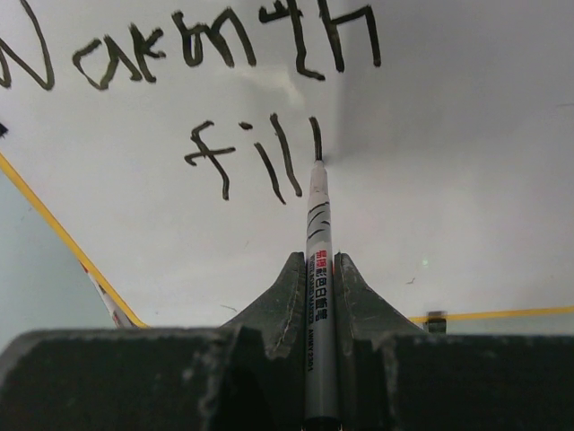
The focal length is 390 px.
Q1. Figure out the depth difference between pixel (21,197) and the closer pixel (280,176)
[A] 51 millimeters
[B] 176 millimeters
[C] 94 millimeters
A1. B

Q2. Say whether pixel (280,198) is located less than 500 millimeters from the camera that shot this.
[A] Yes
[B] No
A2. A

Q3. Distance between pixel (264,84) and pixel (71,323) please
[A] 529 millimeters
[B] 305 millimeters
A3. B

Q4. So how far is pixel (258,136) from pixel (21,197)?
[A] 302 millimeters
[B] 199 millimeters
A4. A

Q5. What's the depth of pixel (71,323) in this frame?
[A] 681 millimeters
[B] 363 millimeters
A5. B

Q6. How far into the scene is pixel (258,136), counting from the camera?
[A] 547 millimeters
[B] 271 millimeters
[C] 191 millimeters
[D] 385 millimeters
A6. C

